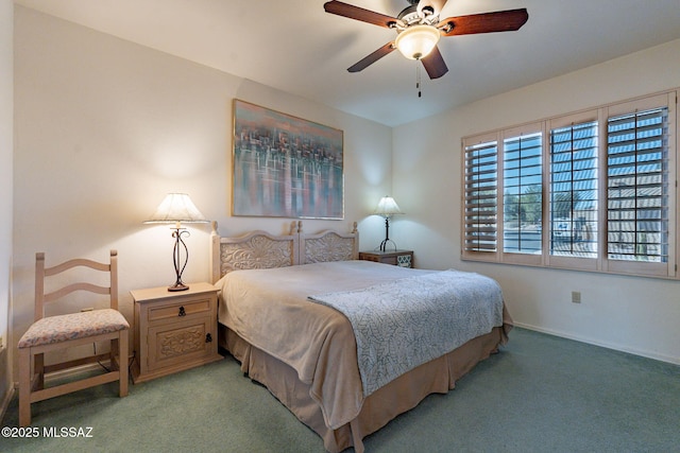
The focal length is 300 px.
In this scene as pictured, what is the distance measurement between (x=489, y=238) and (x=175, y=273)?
11.5 feet

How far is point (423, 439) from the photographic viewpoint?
1.64 meters

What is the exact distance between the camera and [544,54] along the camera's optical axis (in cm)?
274

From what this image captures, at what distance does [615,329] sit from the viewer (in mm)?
2855

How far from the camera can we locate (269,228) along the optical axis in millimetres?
3438

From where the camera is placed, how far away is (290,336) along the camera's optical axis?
6.04ft

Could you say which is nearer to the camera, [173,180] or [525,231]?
[173,180]

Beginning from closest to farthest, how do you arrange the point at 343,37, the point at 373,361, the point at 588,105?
1. the point at 373,361
2. the point at 343,37
3. the point at 588,105

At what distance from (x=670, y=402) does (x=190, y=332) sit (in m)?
3.51

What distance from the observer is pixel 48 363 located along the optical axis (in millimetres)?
2256

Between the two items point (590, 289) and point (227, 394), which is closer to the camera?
point (227, 394)

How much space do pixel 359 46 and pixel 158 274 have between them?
108 inches

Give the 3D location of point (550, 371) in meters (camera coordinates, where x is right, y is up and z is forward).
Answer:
(1.71, -1.18, 2.42)

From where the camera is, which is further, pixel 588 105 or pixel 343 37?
pixel 588 105

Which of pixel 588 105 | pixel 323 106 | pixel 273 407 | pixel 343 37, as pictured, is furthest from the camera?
pixel 323 106

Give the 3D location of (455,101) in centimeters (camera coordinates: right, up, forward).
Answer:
(148, 161, 381)

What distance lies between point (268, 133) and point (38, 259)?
225 centimetres

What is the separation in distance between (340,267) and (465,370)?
1.54 meters

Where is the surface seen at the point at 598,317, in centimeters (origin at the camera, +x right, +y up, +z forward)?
(256, -91, 295)

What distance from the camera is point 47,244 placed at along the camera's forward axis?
2252 mm

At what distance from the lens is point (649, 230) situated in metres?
2.66

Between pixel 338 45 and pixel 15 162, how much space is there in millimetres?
2619

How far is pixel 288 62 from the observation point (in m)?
2.90
